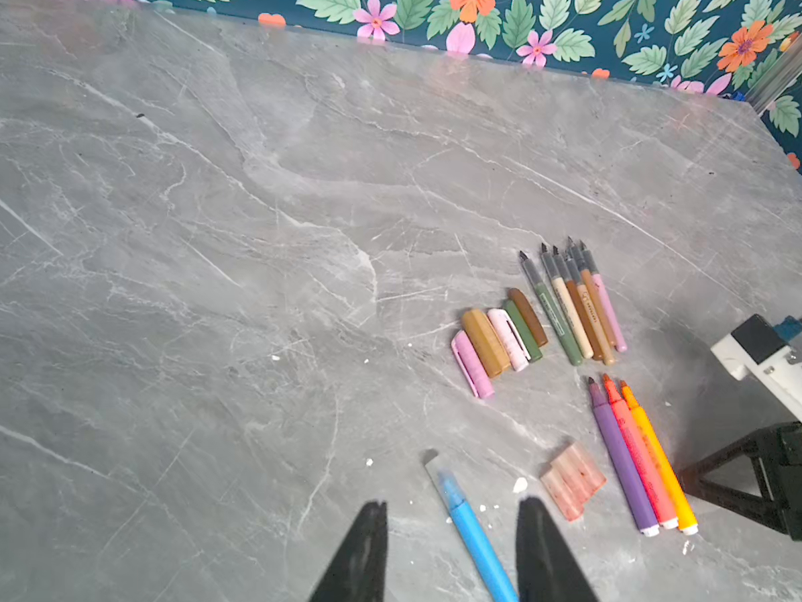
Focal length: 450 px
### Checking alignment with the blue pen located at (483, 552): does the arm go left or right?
Hmm, right.

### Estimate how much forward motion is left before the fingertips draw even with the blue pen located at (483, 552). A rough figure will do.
14 centimeters.

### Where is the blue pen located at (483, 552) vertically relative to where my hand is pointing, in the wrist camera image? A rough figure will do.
22 centimeters down in the tool frame.

